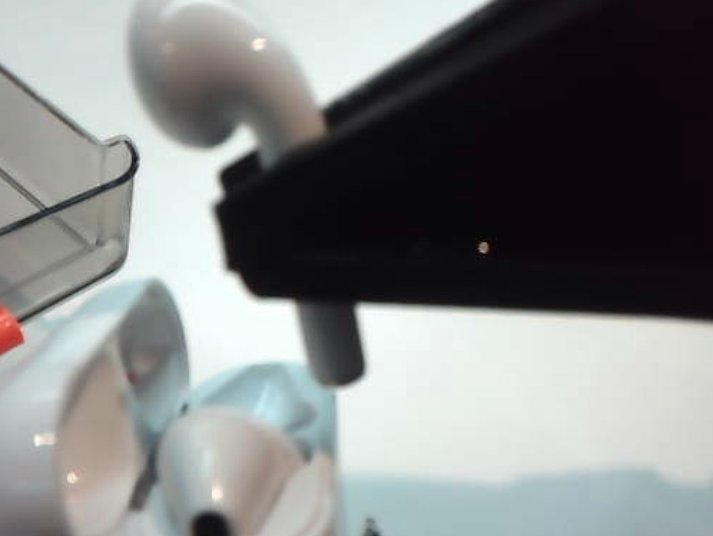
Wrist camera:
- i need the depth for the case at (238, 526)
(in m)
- 0.060 m
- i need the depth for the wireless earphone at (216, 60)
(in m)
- 0.059 m
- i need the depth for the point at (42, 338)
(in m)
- 0.254 m
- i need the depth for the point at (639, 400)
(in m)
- 0.317 m
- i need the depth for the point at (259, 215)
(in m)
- 0.061 m
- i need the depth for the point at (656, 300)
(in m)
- 0.058 m
